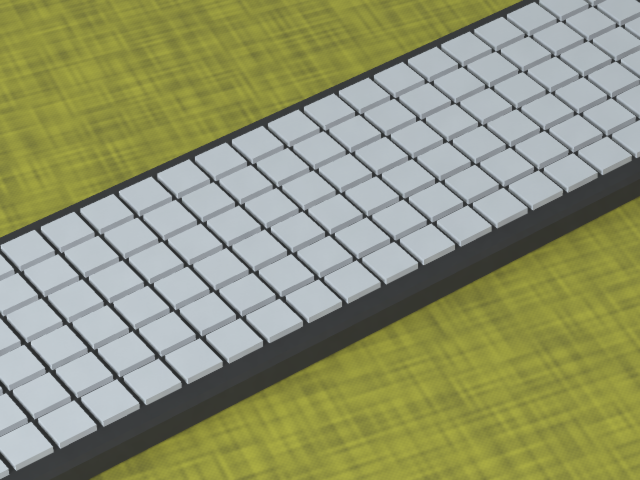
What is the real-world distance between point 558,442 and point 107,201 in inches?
8.65

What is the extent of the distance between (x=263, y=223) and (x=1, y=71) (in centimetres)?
17.8

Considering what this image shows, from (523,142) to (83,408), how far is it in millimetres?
234

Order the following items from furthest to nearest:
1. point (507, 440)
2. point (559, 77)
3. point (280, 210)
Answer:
point (559, 77) → point (280, 210) → point (507, 440)

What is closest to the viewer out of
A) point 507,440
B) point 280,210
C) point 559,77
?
point 507,440

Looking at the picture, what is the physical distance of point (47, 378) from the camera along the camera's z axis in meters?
0.90

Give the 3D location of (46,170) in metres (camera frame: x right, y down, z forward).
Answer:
(-0.119, -0.030, 1.021)

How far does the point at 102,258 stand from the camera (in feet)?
3.12

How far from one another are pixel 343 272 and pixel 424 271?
0.03 m

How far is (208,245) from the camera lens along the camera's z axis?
0.96 meters

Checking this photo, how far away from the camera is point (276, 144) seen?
1.00 meters

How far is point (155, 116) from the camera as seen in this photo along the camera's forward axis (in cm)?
104.8

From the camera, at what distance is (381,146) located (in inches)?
39.42

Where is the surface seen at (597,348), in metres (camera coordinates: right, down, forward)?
(0.110, 0.043, 0.930)

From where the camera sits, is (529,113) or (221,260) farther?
(529,113)

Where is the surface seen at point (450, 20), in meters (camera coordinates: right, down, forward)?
(0.061, -0.103, 1.098)

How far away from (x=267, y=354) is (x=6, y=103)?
0.22m

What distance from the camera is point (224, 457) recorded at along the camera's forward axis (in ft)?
2.92

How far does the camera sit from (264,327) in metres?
0.92

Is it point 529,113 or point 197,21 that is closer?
point 529,113

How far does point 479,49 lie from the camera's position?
105.2 cm

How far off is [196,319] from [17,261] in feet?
0.27
